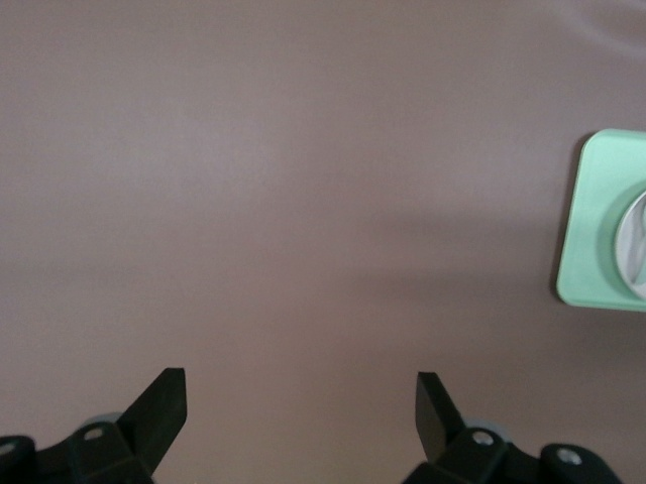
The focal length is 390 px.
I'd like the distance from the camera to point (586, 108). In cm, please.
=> 57.2 cm
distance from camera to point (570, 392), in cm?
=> 63.9 cm
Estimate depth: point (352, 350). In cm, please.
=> 61.7 cm
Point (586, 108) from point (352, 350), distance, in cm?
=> 50.5 cm
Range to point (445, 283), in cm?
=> 60.5 cm
